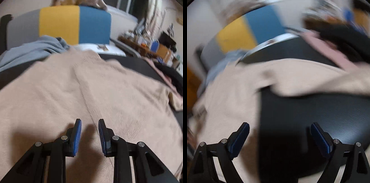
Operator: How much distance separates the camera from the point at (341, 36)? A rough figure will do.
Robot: The camera is 8 inches from the point at (341, 36).
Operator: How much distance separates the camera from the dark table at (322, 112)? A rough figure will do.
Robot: The camera is 6 inches from the dark table at (322, 112).
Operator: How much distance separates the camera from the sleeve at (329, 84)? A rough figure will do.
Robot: The camera is 6 inches from the sleeve at (329, 84).
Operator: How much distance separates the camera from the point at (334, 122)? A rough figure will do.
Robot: The camera is 5 inches from the point at (334, 122).
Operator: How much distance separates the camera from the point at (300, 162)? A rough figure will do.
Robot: The camera is 4 inches from the point at (300, 162).
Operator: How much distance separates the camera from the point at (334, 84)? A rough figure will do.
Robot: The camera is 6 inches from the point at (334, 84).
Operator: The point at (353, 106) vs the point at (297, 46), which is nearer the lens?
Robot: The nearer one is the point at (353, 106).
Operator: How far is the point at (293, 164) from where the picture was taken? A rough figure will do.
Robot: It's 4 inches away.
